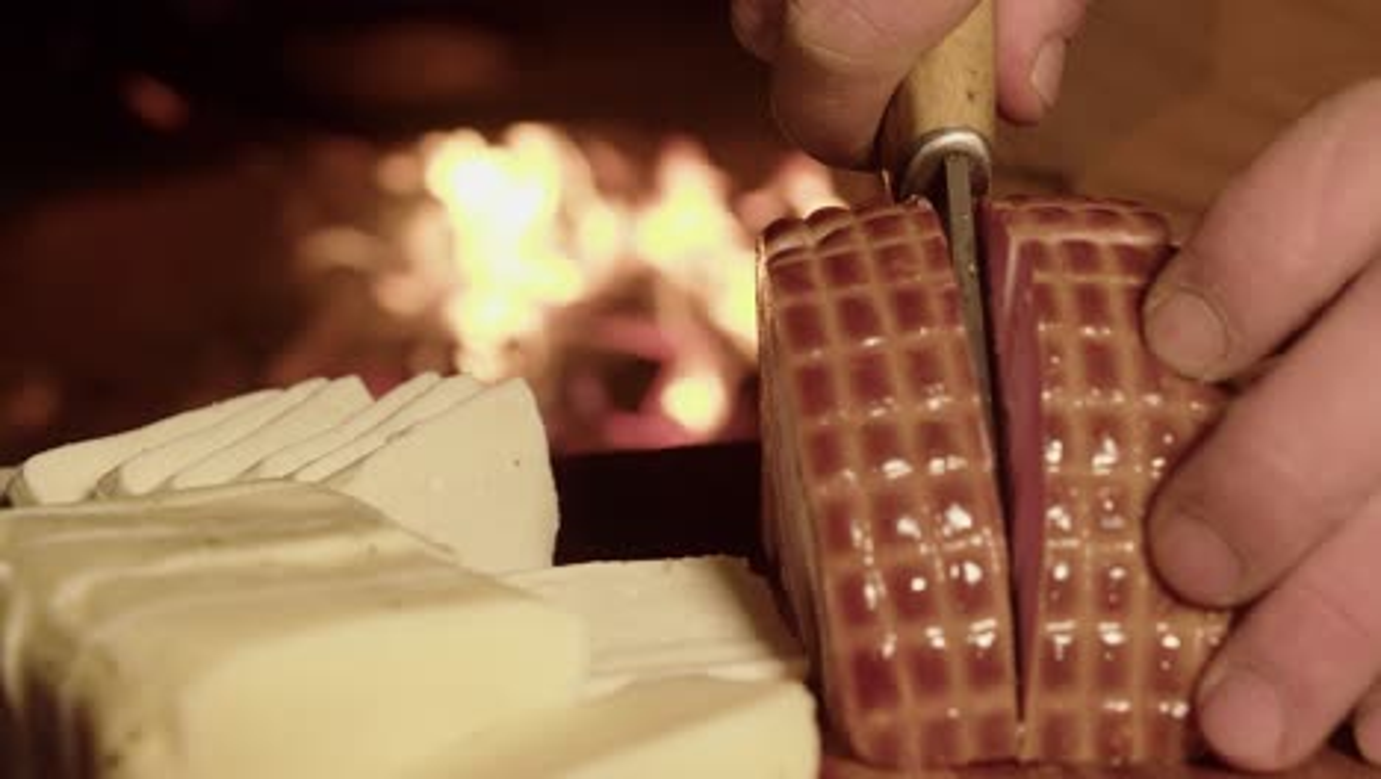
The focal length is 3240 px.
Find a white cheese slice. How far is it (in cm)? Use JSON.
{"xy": [674, 621], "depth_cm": 53.2}
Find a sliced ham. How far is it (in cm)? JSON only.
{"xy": [936, 491], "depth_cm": 49.6}
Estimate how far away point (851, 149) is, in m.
0.592
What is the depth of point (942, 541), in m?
0.494
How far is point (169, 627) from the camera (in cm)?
45.5
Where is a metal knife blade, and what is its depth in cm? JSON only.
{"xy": [969, 275], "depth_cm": 51.8}
